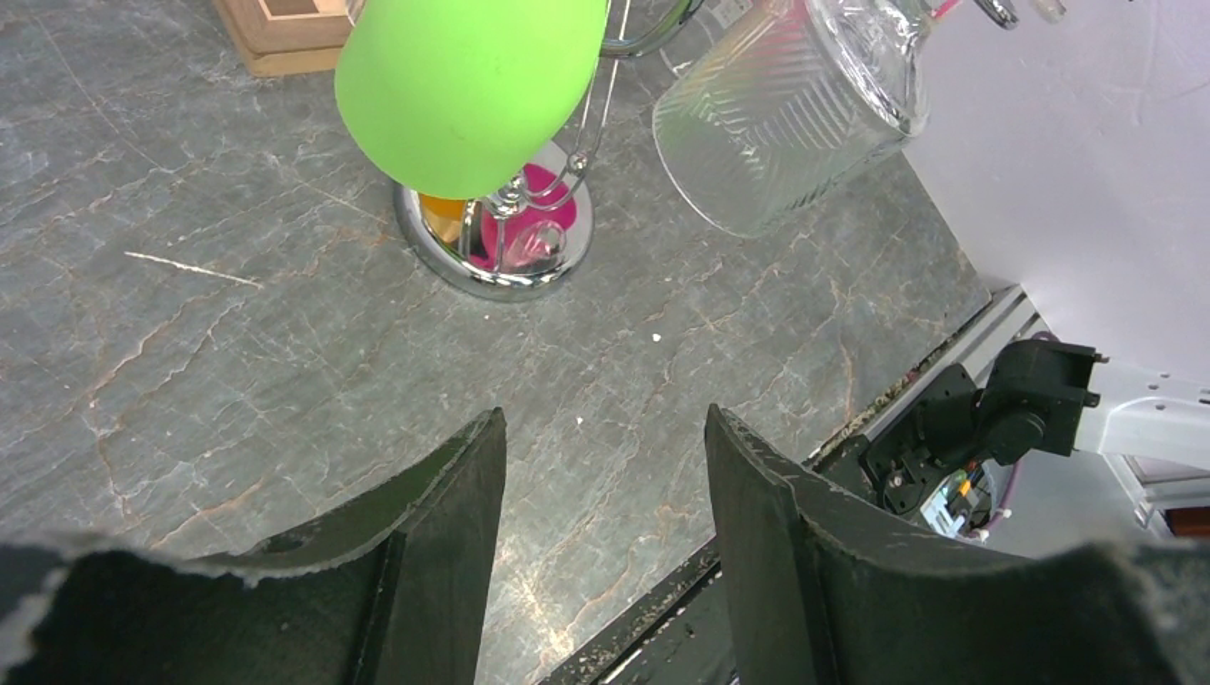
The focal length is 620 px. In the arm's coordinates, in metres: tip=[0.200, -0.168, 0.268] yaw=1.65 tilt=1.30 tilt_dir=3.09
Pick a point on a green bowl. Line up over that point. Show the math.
Green bowl: at (464, 72)
Spot straight below the gripper: (422, 526)
Gap right in the image ≈ -0.039 m, ignoring height (the point only appears right of the landing spot because of the viewpoint)
Gap up in the image ≈ 0.113 m
Image right, in the arm's axes = (cos(yaw), sin(yaw)) = (cos(1.65), sin(1.65)) = (-0.079, 0.997)
Image up, in the arm's axes = (-sin(yaw), cos(yaw)) = (-0.997, -0.079)
Move = gap right · image right + gap up · image up = -0.039 · (-0.079, 0.997) + 0.113 · (-0.997, -0.079) = (-0.110, -0.048) m
Target = tip + move = (0.200, -0.168) + (-0.110, -0.048) = (0.090, -0.216) m
Distance to move = √((-0.110)² + (-0.048)²) = 0.120 m
Lined up before moving (within 0.02 m)? 0.120 ≥ 0.02, so no
